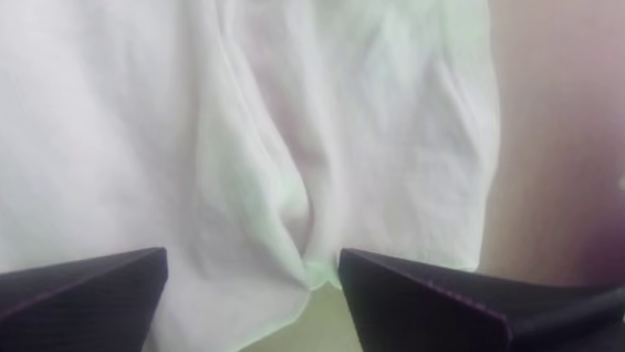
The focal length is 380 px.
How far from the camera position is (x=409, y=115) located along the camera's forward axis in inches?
4.77

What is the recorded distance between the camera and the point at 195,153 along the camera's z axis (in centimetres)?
11.7

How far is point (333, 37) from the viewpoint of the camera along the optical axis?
0.12 meters

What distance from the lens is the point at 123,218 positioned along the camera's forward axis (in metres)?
0.12

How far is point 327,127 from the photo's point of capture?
4.70 inches

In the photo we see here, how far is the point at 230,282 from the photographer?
0.413ft

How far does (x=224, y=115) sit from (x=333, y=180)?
0.04 metres

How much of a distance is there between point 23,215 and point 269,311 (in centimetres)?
10.2

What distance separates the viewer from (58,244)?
4.68 inches

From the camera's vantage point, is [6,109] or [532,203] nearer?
[6,109]

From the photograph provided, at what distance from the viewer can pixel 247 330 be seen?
126mm

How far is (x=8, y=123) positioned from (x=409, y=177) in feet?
0.49

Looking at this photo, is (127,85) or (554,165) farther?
(554,165)

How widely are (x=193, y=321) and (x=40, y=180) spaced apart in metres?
0.08

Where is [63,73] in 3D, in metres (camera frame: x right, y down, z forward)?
(-0.088, -0.037, 0.111)

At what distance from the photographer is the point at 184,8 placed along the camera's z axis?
112mm

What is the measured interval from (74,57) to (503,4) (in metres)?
0.17

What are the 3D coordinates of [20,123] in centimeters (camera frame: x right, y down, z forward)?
(-10.7, -1.9, 11.0)

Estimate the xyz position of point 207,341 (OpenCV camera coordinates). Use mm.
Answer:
(-36, 60, 124)

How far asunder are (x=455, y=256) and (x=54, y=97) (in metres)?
0.15

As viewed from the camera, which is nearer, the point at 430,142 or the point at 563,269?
the point at 430,142
